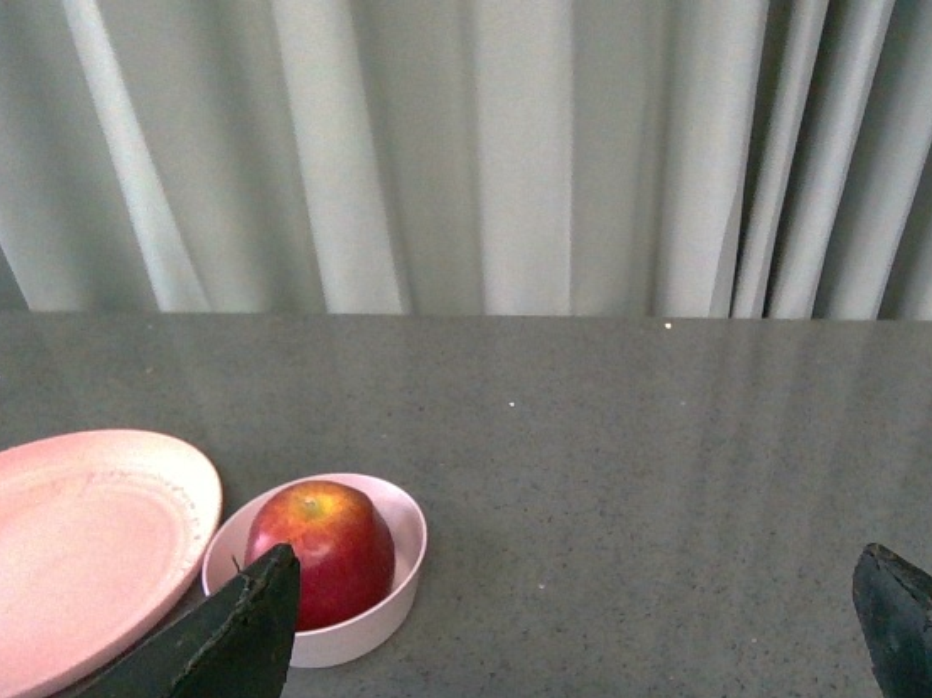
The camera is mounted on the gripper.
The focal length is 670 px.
Can you see if the apple located at (322, 548) is left of the fingertips?
Answer: Yes
Determine whether the plate located at (81, 548) is within 100 cm of the end-effector fingertips.
Answer: Yes
Tell me how much farther the gripper must advance to line up with the apple located at (322, 548). Tell me briefly.
Answer: Looks like 18.4 cm.
